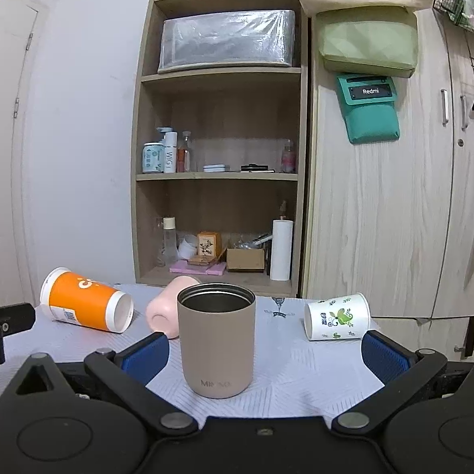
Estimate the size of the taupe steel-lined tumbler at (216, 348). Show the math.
Real size ≈ 11.8 cm
Edges: (216, 283), (216, 398)
Size in the image = 398 - 283 = 115 px
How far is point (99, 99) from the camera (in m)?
1.011
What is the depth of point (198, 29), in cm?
62.0
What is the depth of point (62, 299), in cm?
35.7
